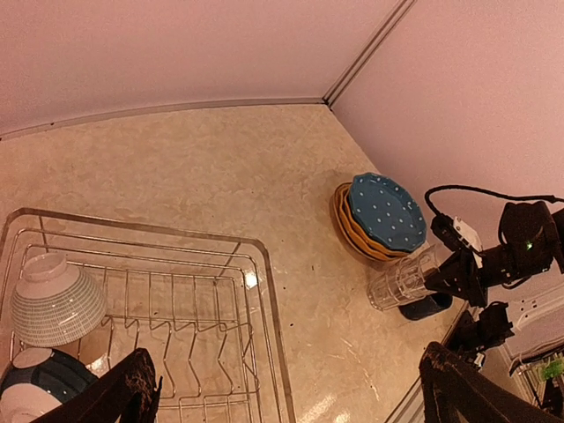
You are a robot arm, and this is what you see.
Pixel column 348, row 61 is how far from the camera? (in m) 0.828 meters.
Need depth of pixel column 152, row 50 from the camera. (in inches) Maybe 18.1 inches.
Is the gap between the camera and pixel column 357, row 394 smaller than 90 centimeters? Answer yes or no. Yes
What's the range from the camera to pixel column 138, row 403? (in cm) 8.1 centimeters from the camera.
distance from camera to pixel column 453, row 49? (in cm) Around 64.8 centimeters.
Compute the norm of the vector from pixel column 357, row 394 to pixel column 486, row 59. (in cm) Looks like 79.3 centimeters.
